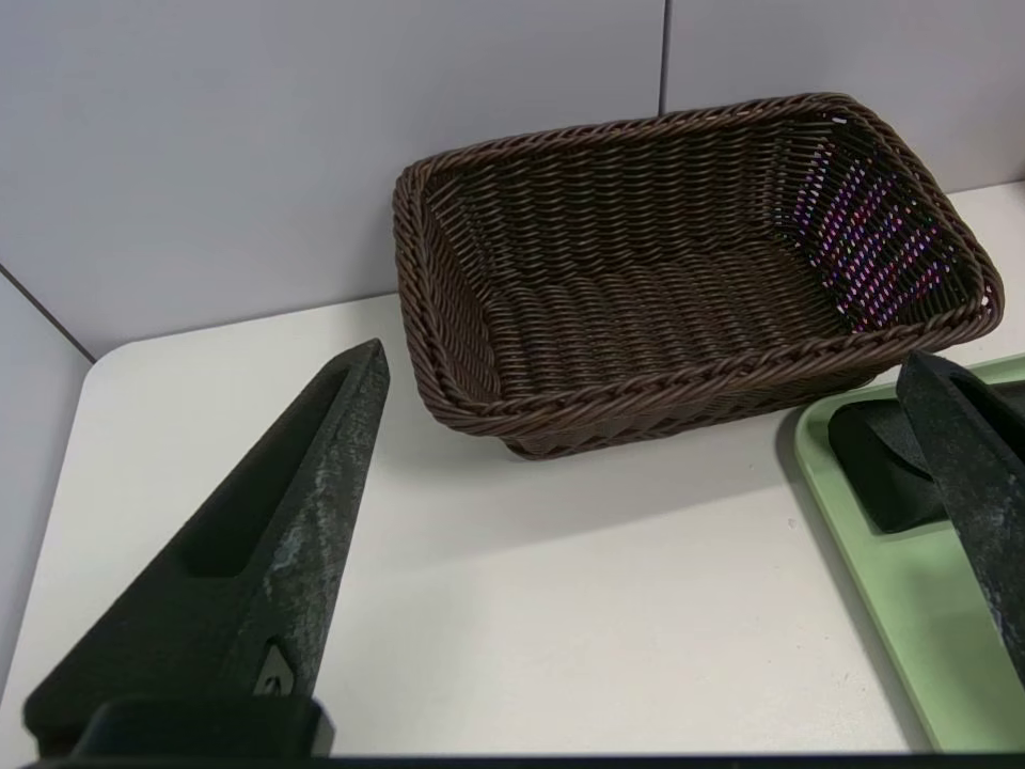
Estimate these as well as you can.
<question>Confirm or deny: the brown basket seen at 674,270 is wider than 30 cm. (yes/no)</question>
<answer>No</answer>
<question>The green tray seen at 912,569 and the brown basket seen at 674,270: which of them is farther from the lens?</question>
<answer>The brown basket</answer>
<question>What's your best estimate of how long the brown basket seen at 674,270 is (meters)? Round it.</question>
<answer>Approx. 0.30 m</answer>
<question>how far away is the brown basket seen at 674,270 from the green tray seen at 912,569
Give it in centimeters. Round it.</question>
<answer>Approx. 24 cm</answer>
